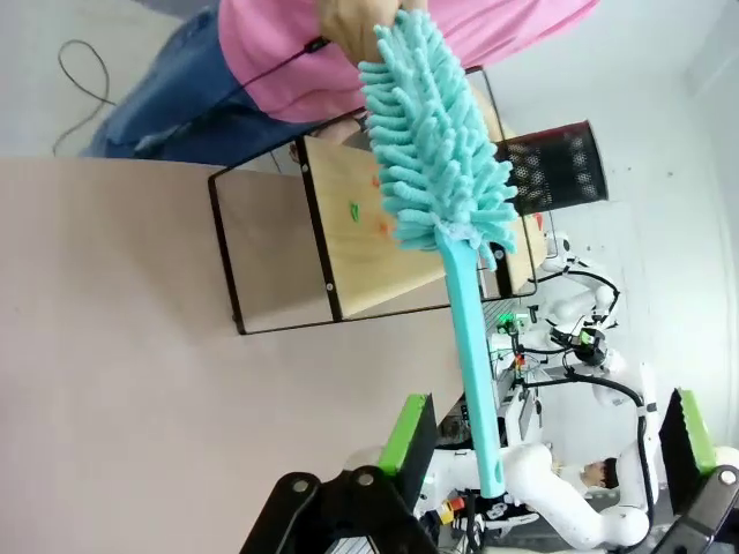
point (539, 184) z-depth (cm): 57.3
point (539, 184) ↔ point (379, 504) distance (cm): 58.7
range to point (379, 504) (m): 0.088
